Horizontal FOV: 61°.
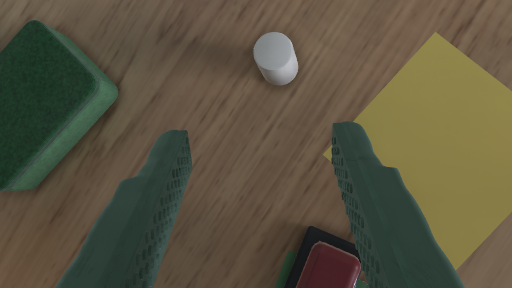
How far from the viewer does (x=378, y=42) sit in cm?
26.5

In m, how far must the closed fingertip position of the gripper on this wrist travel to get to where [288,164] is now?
0.102

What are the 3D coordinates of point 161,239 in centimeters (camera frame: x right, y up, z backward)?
(-2.6, -2.7, -12.0)

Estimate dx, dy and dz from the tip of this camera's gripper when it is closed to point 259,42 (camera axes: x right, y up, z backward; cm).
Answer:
(0.0, 5.7, -7.3)

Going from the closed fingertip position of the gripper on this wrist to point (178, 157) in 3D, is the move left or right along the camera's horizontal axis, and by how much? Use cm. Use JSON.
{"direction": "left", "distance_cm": 2.8}

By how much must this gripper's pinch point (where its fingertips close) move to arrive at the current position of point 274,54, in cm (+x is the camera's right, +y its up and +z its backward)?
(0.8, 5.0, -7.1)

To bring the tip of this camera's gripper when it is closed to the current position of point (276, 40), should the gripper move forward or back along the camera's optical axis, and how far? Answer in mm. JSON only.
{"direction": "forward", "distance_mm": 71}

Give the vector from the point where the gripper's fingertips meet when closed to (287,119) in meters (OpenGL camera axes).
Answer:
(0.018, 0.016, -0.102)

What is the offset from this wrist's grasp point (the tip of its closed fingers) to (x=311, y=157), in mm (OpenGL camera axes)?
(32, -8, -98)

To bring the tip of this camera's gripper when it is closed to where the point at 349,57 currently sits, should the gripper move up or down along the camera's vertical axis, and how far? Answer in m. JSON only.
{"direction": "up", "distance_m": 0.054}

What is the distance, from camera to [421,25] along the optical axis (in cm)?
26.2

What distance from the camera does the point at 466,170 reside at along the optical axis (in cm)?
25.1

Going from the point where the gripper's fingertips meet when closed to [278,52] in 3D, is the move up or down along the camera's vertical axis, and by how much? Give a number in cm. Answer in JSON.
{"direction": "up", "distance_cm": 5.1}

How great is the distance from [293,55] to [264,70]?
0.018 metres

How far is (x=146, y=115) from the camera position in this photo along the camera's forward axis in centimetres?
28.6

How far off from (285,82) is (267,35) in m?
0.037

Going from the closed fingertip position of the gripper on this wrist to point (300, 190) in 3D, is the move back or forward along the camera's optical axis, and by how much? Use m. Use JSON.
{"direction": "forward", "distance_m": 0.097}

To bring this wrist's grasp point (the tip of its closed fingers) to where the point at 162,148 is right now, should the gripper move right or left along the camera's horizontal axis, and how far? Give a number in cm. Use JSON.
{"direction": "left", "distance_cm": 3.4}

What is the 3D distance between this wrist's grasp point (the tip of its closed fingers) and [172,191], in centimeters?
4.4

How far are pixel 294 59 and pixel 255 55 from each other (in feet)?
0.077
